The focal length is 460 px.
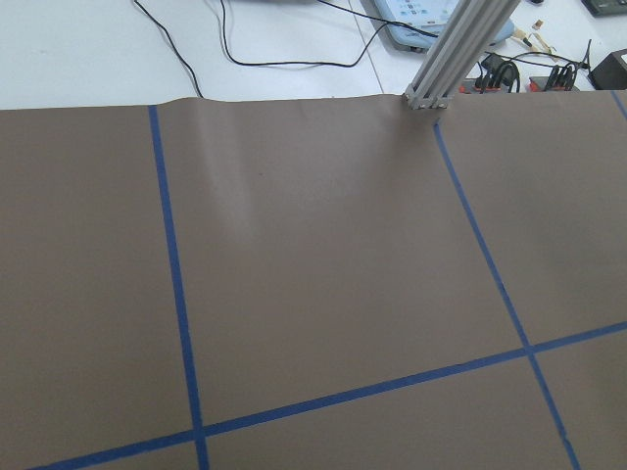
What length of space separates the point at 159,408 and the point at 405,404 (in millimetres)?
258

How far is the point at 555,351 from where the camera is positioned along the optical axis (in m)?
0.572

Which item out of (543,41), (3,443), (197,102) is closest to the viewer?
(3,443)

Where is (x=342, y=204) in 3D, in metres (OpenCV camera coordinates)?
(0.037, -0.044, 0.590)

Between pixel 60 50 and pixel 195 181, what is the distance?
37.4 cm

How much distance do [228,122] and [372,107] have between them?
215mm

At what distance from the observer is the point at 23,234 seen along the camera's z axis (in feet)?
1.584

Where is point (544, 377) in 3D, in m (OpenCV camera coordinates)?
(0.280, 0.170, 0.553)

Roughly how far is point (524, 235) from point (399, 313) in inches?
9.20

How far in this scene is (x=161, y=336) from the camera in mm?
472

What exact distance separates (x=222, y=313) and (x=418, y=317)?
0.231m

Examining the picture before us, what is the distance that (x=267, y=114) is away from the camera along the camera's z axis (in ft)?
2.045

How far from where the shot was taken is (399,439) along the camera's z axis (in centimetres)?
48.4

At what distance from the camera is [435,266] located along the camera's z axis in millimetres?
584

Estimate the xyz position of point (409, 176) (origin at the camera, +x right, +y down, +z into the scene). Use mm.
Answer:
(132, -85, 634)

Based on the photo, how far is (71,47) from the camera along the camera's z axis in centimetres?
71.9

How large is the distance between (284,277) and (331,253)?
0.223ft

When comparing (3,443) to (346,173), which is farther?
(346,173)

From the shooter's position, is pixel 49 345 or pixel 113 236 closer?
pixel 49 345

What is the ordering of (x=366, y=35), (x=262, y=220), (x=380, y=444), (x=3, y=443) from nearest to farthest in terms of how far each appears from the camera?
(x=3, y=443)
(x=380, y=444)
(x=262, y=220)
(x=366, y=35)

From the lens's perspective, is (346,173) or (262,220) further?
(346,173)

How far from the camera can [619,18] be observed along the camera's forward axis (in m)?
1.135

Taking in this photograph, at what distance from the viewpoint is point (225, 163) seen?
0.576 meters
